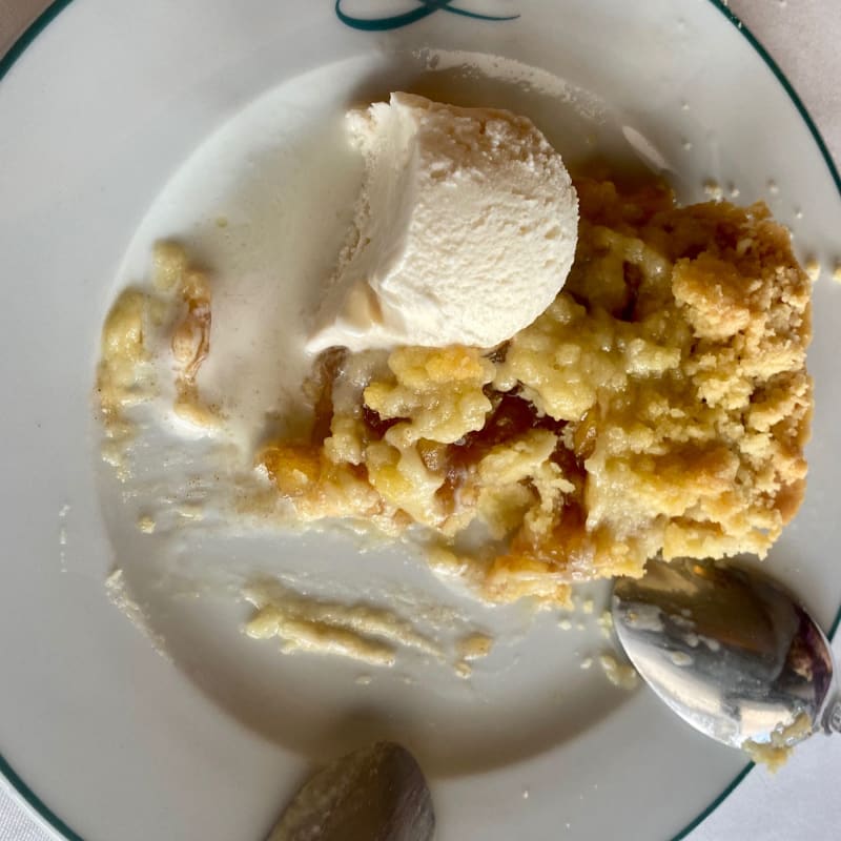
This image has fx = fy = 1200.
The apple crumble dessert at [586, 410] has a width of 8.6cm.
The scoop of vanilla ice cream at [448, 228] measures 5.5cm across.
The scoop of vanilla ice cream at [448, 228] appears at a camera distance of 24.1cm.
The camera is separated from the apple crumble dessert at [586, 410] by 26.0cm.
